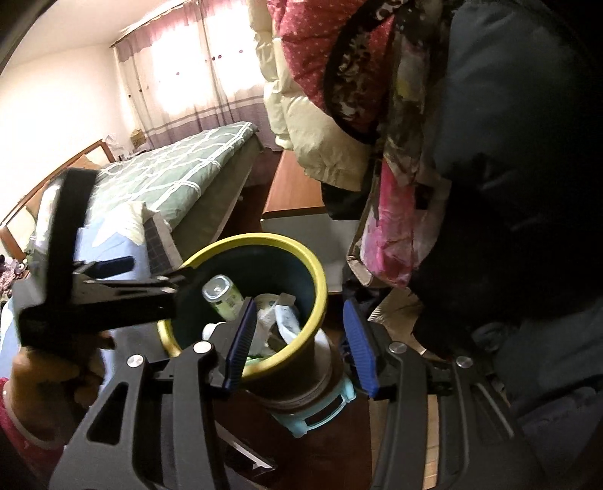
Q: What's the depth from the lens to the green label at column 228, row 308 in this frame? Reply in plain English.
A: Roughly 34.7 centimetres from the viewpoint.
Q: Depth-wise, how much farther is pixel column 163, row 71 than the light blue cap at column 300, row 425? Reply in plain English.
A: Roughly 152.6 centimetres.
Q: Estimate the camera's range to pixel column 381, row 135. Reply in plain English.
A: It's about 21.3 centimetres away.
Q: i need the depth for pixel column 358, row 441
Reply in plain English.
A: Approximately 56.7 centimetres.
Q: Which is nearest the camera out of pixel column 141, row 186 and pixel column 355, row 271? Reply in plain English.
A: Pixel column 355, row 271 is nearer.
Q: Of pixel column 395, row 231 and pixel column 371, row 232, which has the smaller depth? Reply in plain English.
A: I'd say pixel column 395, row 231.
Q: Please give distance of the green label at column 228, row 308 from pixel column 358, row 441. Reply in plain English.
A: Around 69.4 centimetres, point to point.
